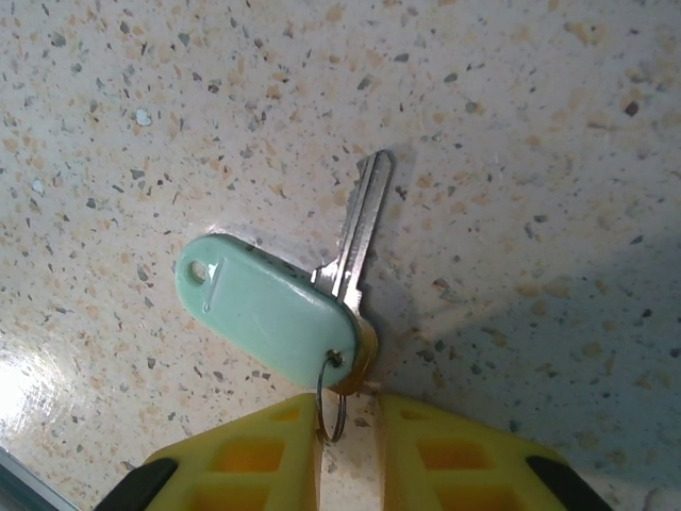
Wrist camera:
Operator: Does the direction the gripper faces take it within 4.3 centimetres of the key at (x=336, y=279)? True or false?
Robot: True
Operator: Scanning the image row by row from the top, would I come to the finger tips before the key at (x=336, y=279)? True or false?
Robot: False
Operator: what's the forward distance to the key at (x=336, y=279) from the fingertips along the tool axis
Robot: 0.011 metres
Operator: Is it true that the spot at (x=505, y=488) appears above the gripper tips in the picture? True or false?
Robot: False
